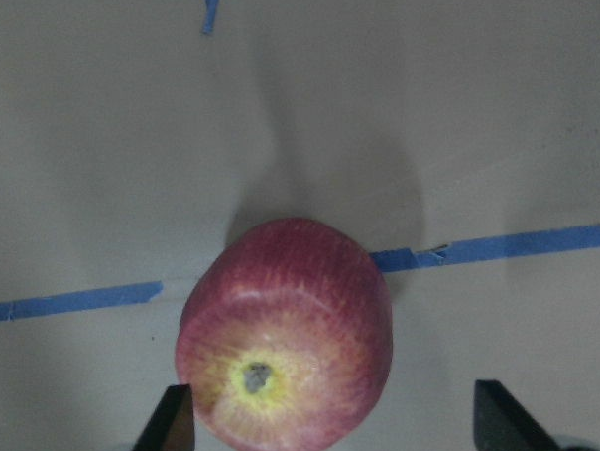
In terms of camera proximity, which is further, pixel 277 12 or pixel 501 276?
pixel 501 276

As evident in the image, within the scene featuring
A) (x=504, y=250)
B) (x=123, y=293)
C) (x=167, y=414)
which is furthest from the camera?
(x=123, y=293)

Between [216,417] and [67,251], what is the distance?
10.8cm

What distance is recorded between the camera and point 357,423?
0.14 metres

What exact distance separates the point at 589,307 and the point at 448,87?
105mm

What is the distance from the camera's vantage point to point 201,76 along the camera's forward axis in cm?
16.8

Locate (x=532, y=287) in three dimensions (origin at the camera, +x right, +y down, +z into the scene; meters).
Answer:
(0.092, 0.025, 0.182)

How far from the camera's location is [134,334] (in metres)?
0.22

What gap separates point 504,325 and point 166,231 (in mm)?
146

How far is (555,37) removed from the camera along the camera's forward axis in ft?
0.49

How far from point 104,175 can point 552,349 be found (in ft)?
0.65

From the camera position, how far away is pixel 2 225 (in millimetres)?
203

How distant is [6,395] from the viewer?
0.24 metres

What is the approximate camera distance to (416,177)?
17.2 cm

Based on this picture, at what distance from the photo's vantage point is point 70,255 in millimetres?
204

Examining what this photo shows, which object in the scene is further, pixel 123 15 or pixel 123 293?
pixel 123 293

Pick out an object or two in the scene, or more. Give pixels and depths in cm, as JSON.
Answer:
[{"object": "apple", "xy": [286, 337], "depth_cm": 13.4}]

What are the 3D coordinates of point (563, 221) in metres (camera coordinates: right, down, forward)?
(0.098, -0.002, 0.171)
